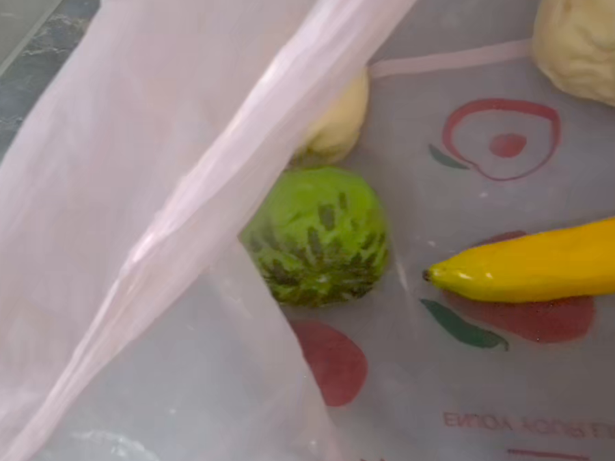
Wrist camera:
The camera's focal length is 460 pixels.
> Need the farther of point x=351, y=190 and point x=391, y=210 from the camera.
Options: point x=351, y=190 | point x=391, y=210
point x=391, y=210
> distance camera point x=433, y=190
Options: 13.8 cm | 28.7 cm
28.7 cm
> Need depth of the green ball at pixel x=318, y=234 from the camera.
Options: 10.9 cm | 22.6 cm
22.6 cm
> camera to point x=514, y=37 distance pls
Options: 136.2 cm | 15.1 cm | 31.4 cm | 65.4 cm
31.4 cm
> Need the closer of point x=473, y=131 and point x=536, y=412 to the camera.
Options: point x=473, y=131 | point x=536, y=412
point x=536, y=412
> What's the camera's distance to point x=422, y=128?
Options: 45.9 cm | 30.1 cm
30.1 cm
